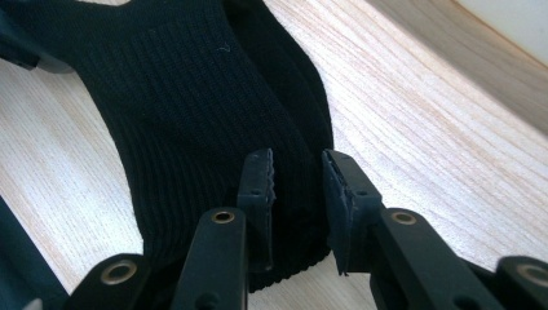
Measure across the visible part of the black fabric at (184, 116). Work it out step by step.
Physical span ≈ 8.5 cm
Opposite edges: (120, 154), (299, 49)
Span in the image = √((299 - 120)² + (154 - 49)²) = 208 px
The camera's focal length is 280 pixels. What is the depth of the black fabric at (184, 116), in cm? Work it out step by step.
Depth = focal length × physical span / span in the image = 280 × 8.5 / 208 = 11.4 cm
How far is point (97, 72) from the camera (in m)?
0.10
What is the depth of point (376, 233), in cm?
6.6
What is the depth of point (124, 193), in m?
0.13
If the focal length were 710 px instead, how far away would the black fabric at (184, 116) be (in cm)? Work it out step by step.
Depth = focal length × physical span / span in the image = 710 × 8.5 / 208 = 29.0 cm
